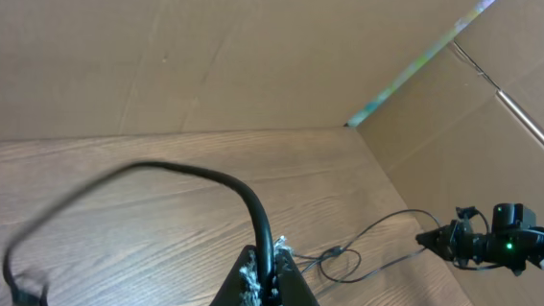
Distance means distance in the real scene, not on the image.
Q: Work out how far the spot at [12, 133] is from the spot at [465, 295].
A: 126.7 centimeters
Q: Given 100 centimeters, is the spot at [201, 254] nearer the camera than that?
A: yes
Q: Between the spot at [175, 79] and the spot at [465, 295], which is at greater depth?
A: the spot at [465, 295]
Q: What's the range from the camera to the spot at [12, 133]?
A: 55.9 centimeters
